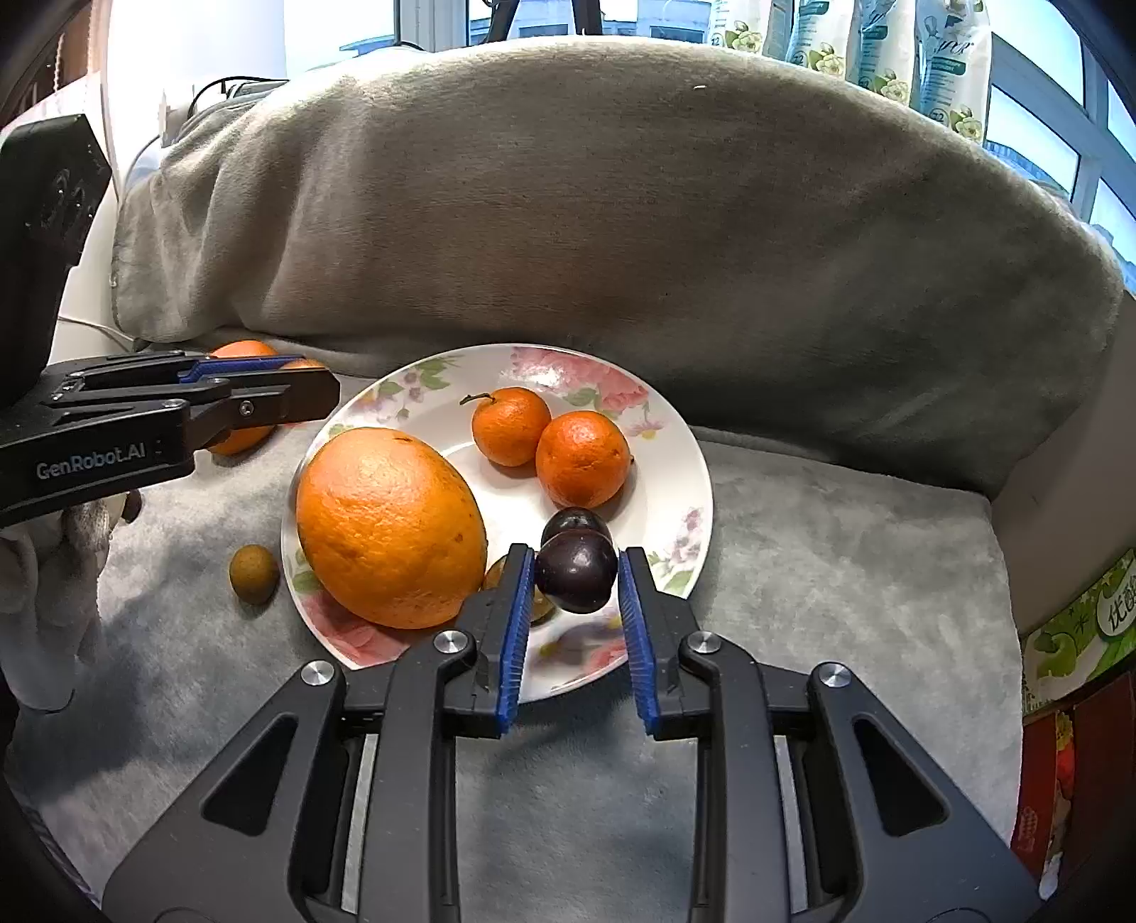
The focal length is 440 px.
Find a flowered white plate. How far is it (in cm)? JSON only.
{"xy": [664, 508], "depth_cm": 17.0}
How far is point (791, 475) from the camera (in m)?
0.21
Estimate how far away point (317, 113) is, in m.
0.15
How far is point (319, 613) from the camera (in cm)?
12.9
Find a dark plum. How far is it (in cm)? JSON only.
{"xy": [577, 562], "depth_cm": 11.5}
